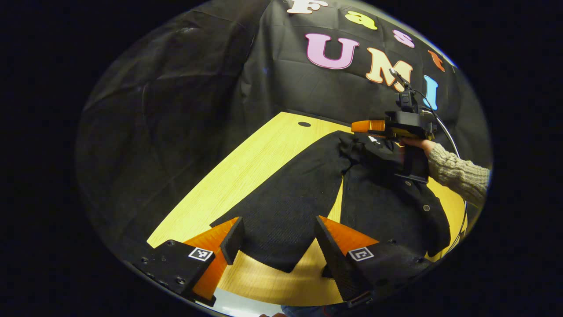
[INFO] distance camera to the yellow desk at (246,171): 25.2cm
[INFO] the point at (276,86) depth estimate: 73.2cm
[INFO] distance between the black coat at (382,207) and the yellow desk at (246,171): 26.1cm
